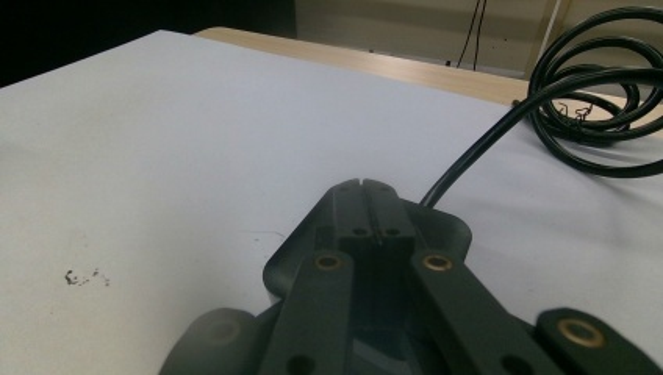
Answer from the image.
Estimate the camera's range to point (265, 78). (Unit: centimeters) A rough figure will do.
Approximately 37 centimeters
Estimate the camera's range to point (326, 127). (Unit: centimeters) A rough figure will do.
Approximately 29 centimeters
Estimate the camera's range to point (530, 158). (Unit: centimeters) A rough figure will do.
Approximately 24 centimeters
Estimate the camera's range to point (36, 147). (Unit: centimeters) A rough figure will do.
Approximately 30 centimeters
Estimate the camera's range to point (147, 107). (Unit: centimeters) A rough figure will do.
Approximately 34 centimeters
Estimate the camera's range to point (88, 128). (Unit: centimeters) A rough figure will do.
Approximately 32 centimeters
